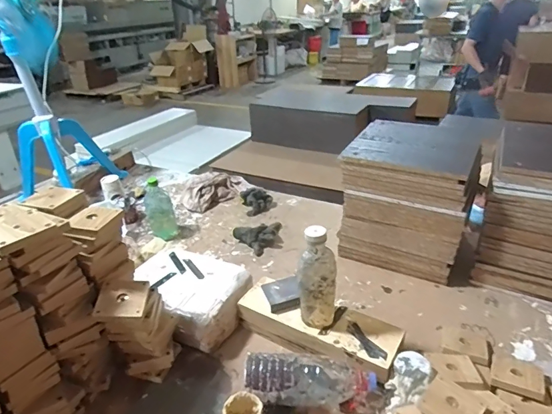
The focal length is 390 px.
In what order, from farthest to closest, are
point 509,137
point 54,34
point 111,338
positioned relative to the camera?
point 54,34 > point 509,137 > point 111,338

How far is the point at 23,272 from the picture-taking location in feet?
1.920

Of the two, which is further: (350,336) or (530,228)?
(530,228)

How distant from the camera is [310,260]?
74.2 centimetres

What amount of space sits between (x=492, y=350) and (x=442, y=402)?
226 millimetres

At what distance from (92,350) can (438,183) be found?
2.553ft

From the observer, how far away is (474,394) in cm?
67.9

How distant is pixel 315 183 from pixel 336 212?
1.185 metres

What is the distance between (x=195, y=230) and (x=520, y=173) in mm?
895

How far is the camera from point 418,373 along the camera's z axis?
2.305ft

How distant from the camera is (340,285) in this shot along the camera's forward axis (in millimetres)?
1022

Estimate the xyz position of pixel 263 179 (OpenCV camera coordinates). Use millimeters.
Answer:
(-80, -178, 2529)

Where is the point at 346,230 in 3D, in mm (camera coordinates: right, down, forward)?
(188, 63, 1064)

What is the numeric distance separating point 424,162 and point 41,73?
1346mm

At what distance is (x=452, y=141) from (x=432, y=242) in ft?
0.834

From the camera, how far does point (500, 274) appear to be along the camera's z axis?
0.947 metres

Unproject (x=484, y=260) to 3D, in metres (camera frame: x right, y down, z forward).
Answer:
(0.491, 0.125, 0.957)

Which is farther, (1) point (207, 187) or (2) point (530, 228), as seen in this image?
(1) point (207, 187)

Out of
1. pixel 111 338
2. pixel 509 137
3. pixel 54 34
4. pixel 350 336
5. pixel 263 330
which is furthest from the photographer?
pixel 54 34

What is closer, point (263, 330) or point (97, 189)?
point (263, 330)

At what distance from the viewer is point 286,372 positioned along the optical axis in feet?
2.311

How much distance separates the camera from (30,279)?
0.598m

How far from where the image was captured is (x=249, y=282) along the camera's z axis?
92.9 centimetres
